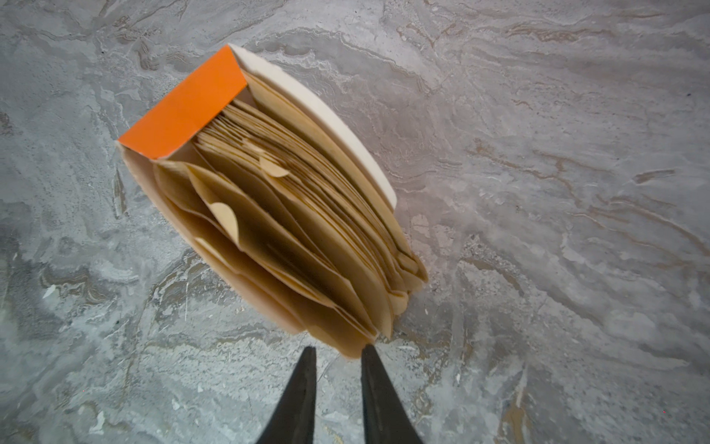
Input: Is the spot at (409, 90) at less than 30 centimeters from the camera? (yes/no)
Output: yes
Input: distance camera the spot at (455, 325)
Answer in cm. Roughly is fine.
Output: 16
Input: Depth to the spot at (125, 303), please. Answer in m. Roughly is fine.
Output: 0.20
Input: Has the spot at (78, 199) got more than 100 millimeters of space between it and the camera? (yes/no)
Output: yes
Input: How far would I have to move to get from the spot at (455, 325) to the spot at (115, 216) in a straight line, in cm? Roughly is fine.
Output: 29
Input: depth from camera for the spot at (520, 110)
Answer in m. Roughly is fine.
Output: 0.19
